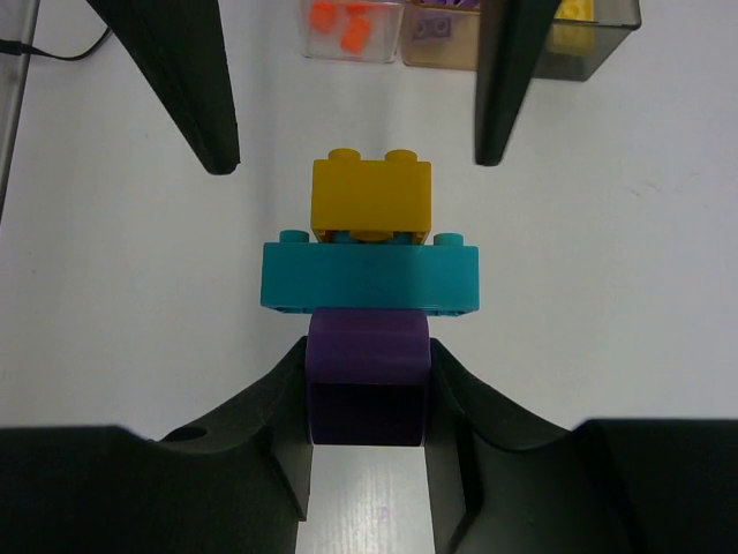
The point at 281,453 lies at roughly 8.6 cm from the camera.
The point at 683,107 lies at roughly 37.5 cm from the camera.
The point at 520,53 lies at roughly 9.5 cm from the camera.
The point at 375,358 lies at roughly 11.7 cm from the camera.
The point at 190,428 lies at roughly 7.8 cm from the camera.
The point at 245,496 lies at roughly 6.2 cm from the camera.
